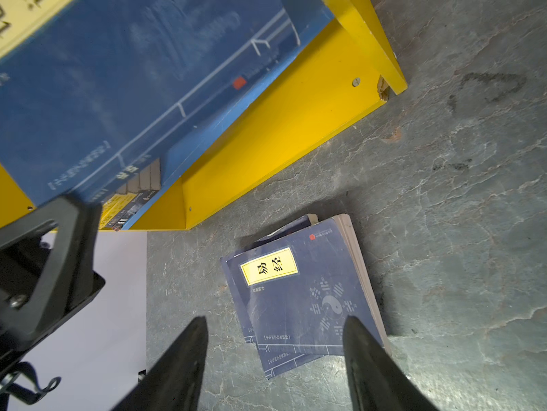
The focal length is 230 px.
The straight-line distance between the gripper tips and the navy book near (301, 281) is 20 centimeters.
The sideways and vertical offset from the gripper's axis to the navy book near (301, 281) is 4 centimeters to the right and 13 centimeters down.
